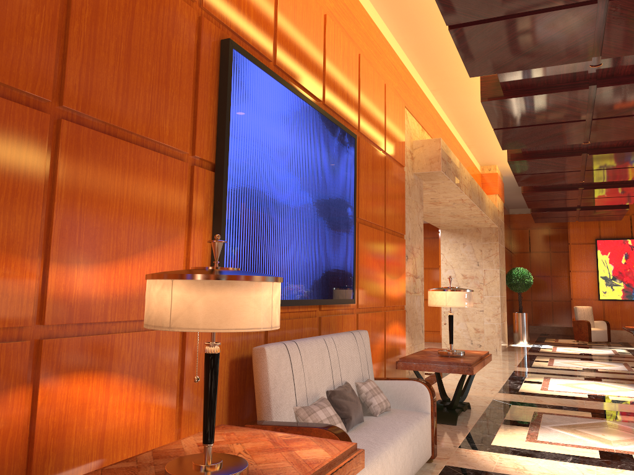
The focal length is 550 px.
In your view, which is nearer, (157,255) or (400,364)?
(157,255)

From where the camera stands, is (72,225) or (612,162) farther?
(612,162)

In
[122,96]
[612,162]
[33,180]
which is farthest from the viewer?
[612,162]

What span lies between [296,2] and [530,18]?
5.77ft

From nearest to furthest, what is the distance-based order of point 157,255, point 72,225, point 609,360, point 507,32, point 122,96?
point 72,225 → point 122,96 → point 157,255 → point 507,32 → point 609,360

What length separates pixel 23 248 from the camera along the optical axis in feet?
6.10

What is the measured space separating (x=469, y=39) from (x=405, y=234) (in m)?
2.63

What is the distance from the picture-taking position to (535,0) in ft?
12.7

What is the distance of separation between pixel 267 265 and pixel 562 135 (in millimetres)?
5298

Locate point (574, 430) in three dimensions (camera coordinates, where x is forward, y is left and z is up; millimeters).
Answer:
(5068, -2382, -1984)

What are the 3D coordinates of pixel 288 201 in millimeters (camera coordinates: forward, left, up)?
(3547, 186, 88)

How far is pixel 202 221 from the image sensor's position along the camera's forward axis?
278 cm

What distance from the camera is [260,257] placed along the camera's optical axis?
3.20 metres

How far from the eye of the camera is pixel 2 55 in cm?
182

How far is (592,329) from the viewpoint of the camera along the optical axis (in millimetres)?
14590

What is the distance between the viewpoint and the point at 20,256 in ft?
6.06

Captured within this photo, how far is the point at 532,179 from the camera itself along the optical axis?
975cm

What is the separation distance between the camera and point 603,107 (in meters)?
6.02

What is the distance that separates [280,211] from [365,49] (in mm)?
2582

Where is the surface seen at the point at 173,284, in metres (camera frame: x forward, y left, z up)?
(1.66, 0.44, -0.21)

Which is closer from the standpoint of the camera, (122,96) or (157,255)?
(122,96)

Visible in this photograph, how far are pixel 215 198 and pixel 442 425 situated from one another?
138 inches

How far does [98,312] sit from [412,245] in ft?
16.6
